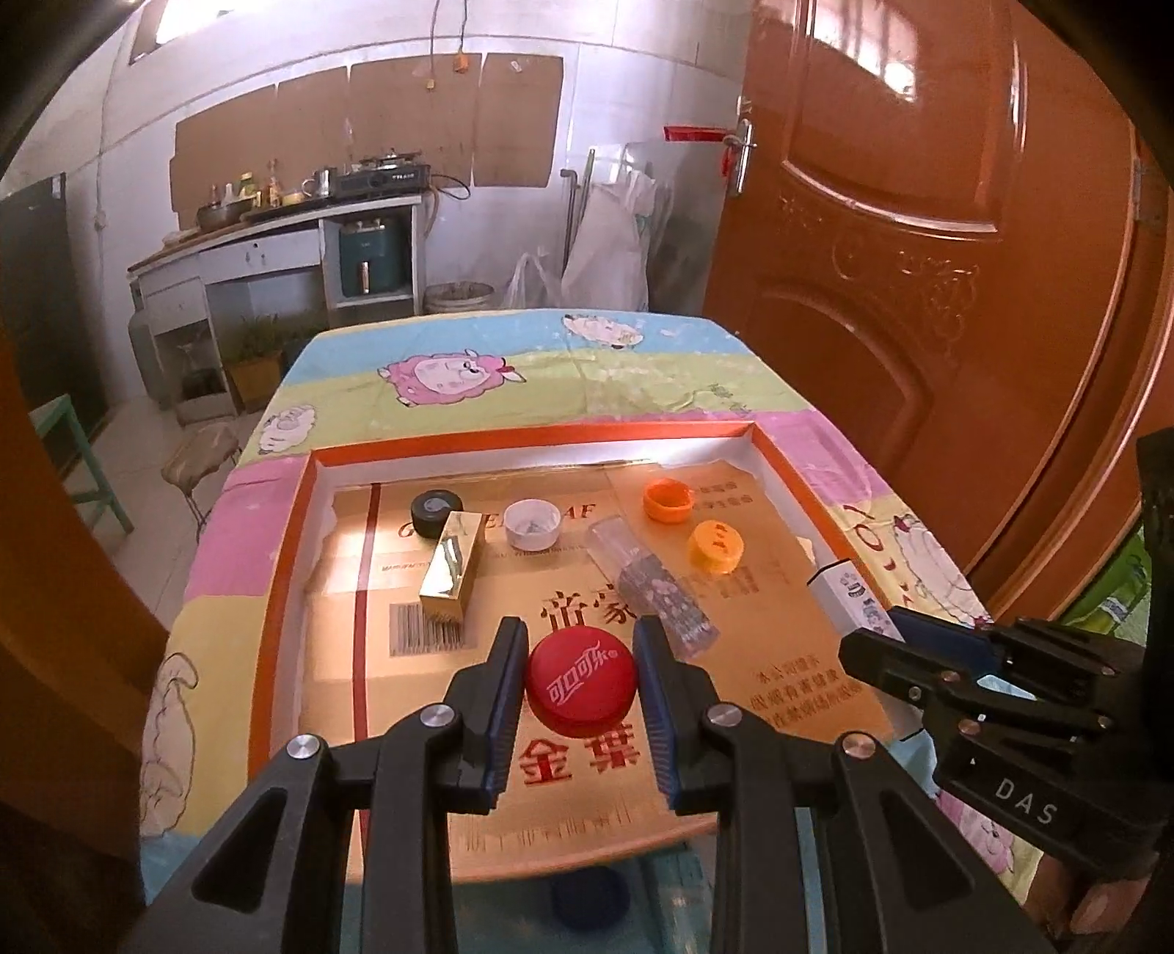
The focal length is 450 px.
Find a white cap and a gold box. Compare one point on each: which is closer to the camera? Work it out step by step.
White cap: pixel (533, 523), depth ~ 23.7 cm
Gold box: pixel (451, 565), depth ~ 19.8 cm
Comparison: 19.8 < 23.7
Closer to the camera: gold box
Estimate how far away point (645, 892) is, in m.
0.123
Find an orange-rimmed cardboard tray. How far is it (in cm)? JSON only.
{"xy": [293, 529], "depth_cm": 20.0}
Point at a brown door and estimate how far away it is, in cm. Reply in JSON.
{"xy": [916, 219], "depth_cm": 40.5}
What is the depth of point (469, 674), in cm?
9.3
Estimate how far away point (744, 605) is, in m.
0.223
